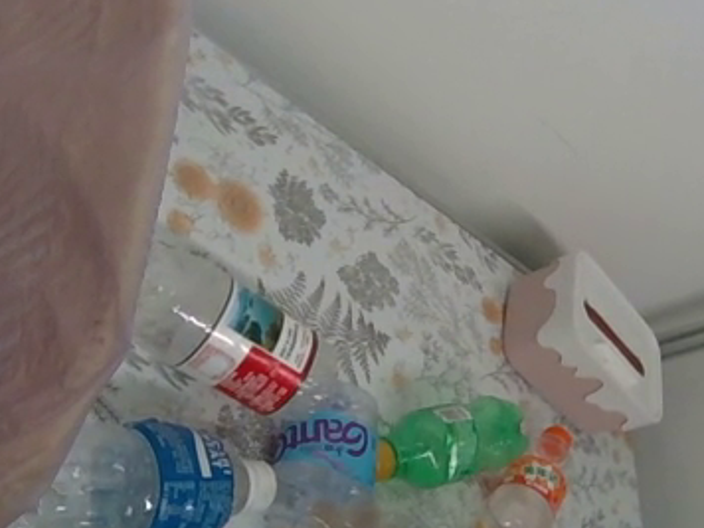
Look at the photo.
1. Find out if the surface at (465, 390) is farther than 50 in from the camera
no
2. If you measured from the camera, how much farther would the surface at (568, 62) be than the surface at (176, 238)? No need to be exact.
about 6 in
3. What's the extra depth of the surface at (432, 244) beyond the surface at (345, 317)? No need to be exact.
about 5 in
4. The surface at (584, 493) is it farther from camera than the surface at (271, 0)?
yes
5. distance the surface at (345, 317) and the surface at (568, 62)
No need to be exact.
about 12 in
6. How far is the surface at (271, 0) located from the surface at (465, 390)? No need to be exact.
about 15 in
